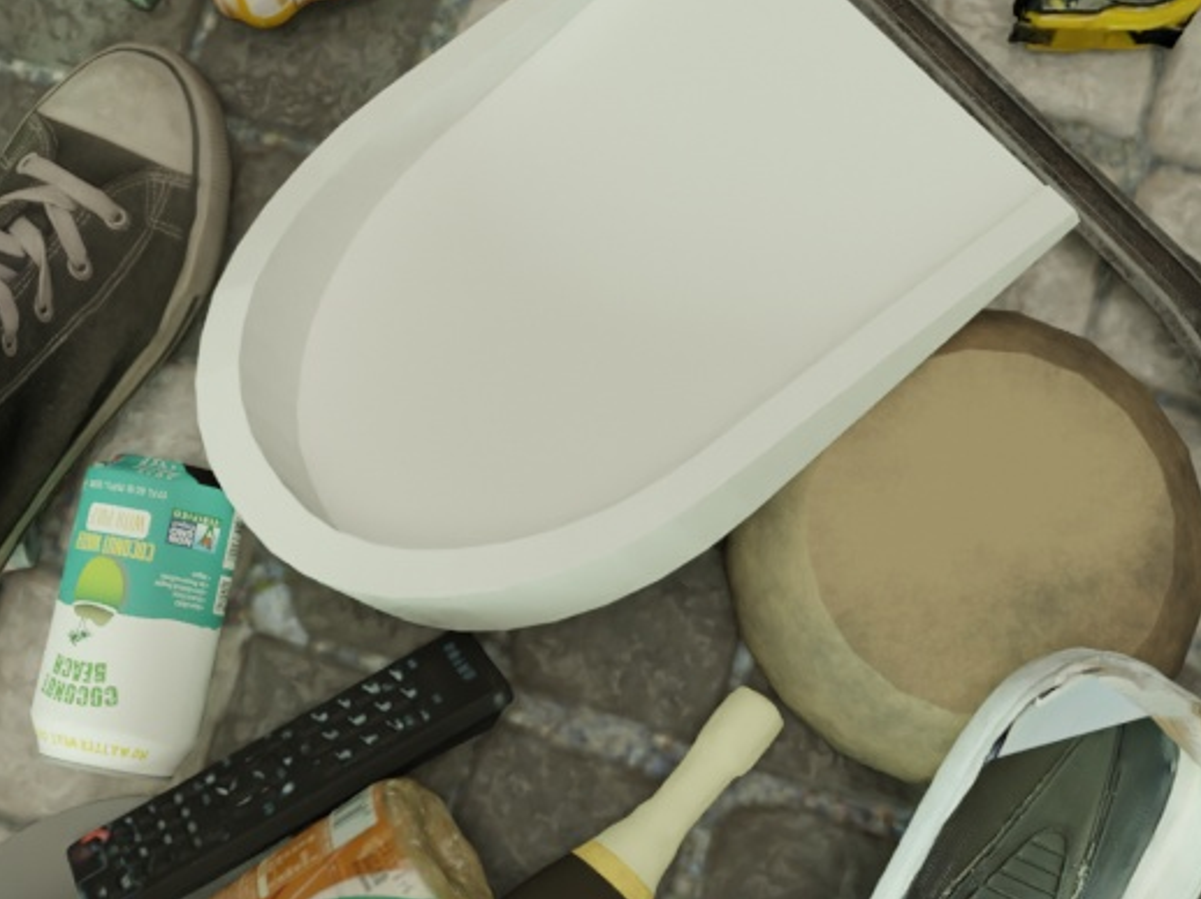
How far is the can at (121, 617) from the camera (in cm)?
70.6
